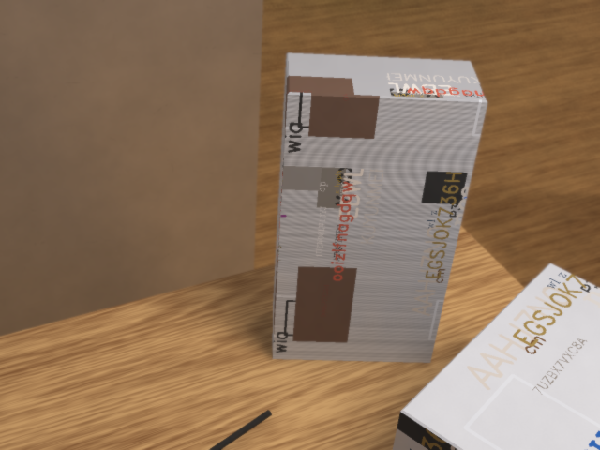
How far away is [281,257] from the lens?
41.3cm

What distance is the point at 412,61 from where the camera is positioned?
0.389 metres

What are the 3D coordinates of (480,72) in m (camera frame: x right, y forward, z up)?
(0.510, 2.356, 0.431)

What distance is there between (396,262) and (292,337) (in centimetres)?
7.3

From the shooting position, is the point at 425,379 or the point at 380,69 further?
the point at 425,379

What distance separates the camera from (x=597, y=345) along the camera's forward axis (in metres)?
0.368

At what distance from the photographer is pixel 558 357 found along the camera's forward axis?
0.361 meters

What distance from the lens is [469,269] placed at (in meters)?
0.529

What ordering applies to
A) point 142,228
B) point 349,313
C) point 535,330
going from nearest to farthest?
point 535,330, point 349,313, point 142,228

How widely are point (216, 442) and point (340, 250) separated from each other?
0.112 meters

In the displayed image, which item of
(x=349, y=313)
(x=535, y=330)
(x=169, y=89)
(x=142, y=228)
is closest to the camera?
(x=535, y=330)

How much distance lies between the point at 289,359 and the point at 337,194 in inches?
4.46

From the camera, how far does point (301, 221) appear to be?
1.311 feet

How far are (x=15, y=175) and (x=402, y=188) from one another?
1.723 ft

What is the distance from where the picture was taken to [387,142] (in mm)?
374

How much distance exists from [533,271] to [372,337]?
128.6 centimetres

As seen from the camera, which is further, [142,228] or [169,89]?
[142,228]

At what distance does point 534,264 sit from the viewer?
1.677 metres

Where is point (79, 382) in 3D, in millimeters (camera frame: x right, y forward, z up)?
(-115, 436, -82)

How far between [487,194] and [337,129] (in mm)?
1553

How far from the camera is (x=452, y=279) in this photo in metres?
0.520

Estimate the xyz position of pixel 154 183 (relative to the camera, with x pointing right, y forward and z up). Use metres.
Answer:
(-0.154, 0.881, 0.044)

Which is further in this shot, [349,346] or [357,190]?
[349,346]
